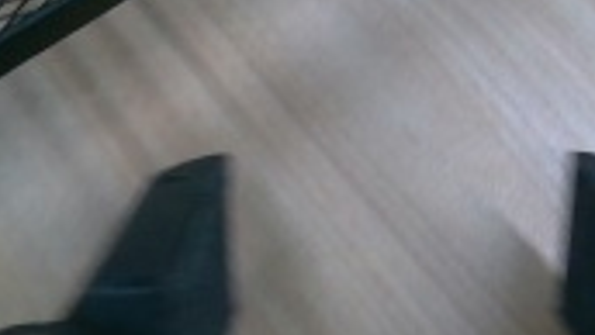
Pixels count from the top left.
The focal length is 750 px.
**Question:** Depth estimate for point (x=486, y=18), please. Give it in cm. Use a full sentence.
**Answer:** Point (x=486, y=18) lies at roughly 13 cm from the camera.

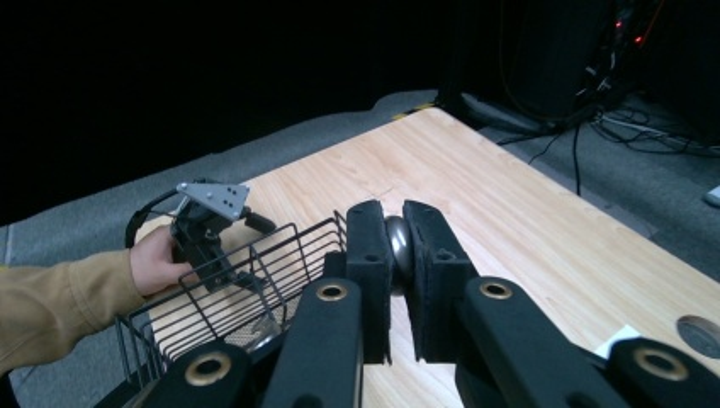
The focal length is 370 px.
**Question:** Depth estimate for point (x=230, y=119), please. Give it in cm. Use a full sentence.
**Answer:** Point (x=230, y=119) lies at roughly 153 cm from the camera.

